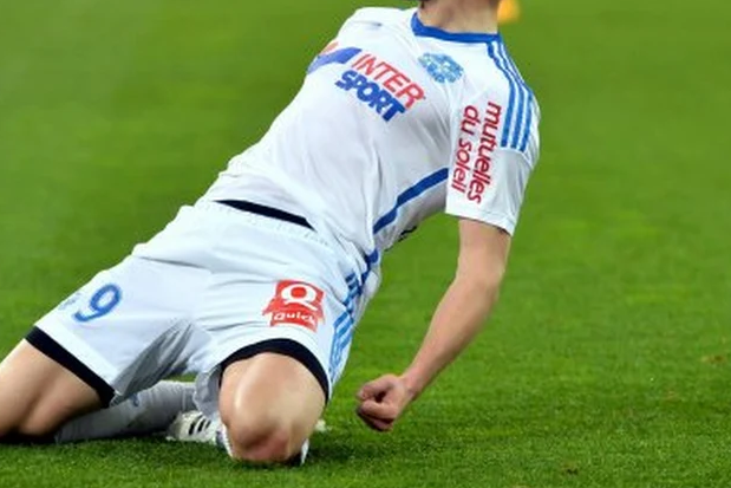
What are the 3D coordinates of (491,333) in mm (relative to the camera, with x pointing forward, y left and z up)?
(8138, -451, -320)

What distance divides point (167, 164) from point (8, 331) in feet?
14.3

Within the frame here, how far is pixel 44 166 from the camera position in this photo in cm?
1227

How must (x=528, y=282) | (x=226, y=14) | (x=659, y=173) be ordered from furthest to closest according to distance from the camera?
(x=226, y=14) → (x=659, y=173) → (x=528, y=282)

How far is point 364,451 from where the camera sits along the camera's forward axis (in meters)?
6.27

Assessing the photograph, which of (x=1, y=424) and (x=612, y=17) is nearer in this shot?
(x=1, y=424)

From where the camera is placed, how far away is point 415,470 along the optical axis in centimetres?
601

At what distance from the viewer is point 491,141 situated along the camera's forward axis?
6.06 meters

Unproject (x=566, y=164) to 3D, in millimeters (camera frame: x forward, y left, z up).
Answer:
(12652, -1118, 440)

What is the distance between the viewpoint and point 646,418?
6.70 meters

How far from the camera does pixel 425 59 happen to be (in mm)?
6279

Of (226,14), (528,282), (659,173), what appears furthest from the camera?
(226,14)

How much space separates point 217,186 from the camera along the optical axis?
6.52 metres

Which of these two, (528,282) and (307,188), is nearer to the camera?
(307,188)

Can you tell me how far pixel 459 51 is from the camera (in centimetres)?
625

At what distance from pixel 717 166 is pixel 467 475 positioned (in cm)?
687

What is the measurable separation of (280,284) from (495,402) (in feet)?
3.61

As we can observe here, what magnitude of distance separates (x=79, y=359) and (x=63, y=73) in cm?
1064

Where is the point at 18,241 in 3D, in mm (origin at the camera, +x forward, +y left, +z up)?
(9964, 1519, 11)

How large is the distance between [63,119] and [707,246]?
17.8ft

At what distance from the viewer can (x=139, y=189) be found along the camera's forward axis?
1147 cm

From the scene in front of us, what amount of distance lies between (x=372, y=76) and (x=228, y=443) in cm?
111

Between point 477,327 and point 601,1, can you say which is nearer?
point 477,327
